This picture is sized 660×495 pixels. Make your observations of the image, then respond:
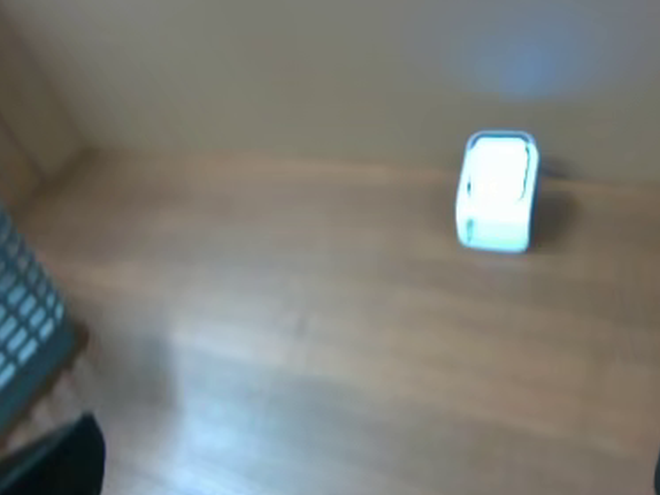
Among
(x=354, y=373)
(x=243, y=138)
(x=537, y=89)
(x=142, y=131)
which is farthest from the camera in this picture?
(x=142, y=131)

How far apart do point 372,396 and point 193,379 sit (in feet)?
0.726

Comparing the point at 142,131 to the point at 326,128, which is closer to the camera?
the point at 326,128

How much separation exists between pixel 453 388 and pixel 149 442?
1.101ft

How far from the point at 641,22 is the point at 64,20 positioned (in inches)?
33.76

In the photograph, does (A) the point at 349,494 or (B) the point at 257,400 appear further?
(B) the point at 257,400

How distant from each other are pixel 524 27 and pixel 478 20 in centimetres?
5.5

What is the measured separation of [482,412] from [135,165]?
0.798 m

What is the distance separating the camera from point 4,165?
3.542ft

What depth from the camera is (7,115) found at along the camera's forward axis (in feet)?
3.517

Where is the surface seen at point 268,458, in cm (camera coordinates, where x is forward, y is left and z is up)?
(59.5, 6.1, -21.5)

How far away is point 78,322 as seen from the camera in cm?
81.7

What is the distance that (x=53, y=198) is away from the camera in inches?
42.43

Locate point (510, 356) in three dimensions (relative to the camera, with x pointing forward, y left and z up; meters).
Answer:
(0.601, -0.194, -0.116)

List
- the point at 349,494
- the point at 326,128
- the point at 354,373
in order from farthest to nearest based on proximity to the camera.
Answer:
the point at 326,128, the point at 354,373, the point at 349,494

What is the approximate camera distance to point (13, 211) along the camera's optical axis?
3.558 feet

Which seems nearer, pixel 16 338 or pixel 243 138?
pixel 16 338

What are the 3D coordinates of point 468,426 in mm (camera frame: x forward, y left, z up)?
(560, -137, -177)

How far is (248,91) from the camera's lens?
906 mm

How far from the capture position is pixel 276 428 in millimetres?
617

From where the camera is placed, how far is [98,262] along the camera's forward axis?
90.6 centimetres

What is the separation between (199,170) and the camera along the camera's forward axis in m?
1.026

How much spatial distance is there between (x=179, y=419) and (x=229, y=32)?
1.747 feet
